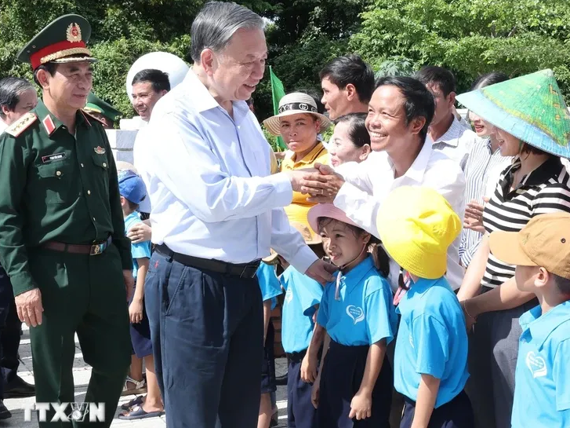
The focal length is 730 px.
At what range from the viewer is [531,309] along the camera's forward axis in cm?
260

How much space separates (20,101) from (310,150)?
2.35 meters

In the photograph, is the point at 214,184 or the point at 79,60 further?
the point at 79,60

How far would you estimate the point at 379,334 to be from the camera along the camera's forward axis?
296cm

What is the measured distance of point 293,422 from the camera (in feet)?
11.8

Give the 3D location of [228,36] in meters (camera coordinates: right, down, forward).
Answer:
(-0.21, -0.66, 2.70)

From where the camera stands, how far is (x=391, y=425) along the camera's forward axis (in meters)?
3.25

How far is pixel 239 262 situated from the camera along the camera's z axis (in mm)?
2751

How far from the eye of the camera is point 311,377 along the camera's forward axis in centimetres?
329

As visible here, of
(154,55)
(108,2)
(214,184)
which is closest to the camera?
(214,184)

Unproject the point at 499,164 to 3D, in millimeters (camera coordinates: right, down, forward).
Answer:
(1111, -256, 3753)

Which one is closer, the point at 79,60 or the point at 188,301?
the point at 188,301

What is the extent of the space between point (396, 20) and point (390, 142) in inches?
720

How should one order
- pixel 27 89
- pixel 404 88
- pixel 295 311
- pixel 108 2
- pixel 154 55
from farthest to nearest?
1. pixel 108 2
2. pixel 154 55
3. pixel 27 89
4. pixel 295 311
5. pixel 404 88

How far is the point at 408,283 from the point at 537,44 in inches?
589

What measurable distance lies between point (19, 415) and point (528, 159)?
370 cm

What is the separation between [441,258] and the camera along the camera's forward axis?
8.79ft

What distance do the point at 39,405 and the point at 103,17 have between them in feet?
56.9

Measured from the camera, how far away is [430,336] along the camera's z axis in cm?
258

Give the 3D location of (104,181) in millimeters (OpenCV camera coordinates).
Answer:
(-931, -166, 3756)

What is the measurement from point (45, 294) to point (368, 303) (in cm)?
158

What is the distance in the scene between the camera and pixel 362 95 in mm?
4399

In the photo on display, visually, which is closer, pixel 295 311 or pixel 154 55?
pixel 295 311
